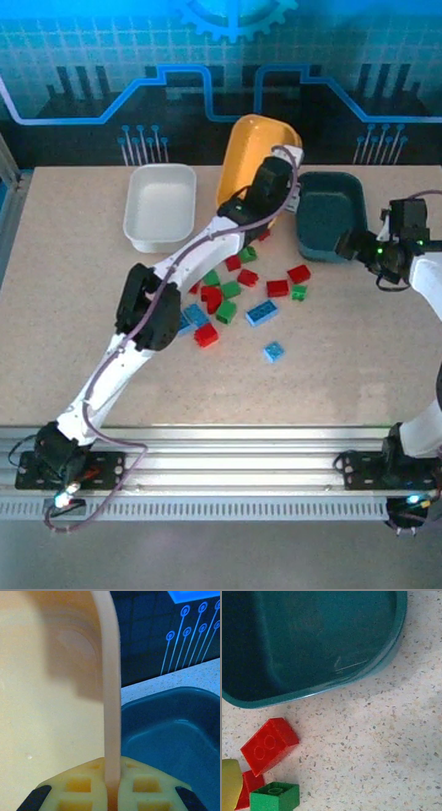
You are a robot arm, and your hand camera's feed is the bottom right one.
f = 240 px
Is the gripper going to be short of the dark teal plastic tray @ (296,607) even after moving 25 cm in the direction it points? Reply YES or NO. NO
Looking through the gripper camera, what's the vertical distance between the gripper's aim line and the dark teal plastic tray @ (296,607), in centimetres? 3.4 cm up
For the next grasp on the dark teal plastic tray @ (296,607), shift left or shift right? left
